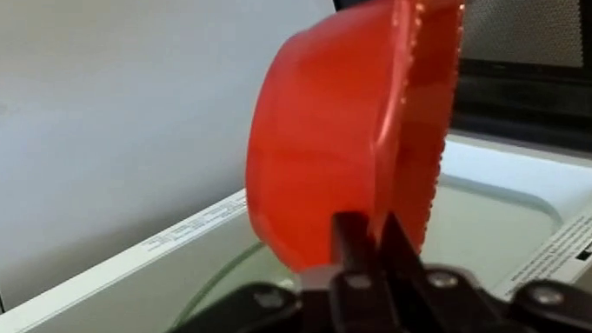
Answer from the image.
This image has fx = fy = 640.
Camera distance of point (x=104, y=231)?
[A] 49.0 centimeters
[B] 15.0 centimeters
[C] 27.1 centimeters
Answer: A
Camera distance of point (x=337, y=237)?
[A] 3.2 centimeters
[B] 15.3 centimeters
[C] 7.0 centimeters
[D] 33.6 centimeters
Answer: B
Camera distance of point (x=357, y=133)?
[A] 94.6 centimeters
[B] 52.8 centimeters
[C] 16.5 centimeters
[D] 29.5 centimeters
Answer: C
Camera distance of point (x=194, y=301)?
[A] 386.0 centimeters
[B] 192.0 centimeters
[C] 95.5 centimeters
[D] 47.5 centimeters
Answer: D
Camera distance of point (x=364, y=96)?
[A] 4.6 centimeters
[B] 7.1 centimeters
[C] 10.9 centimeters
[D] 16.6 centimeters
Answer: D
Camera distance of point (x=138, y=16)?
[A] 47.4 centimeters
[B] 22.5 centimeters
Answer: A
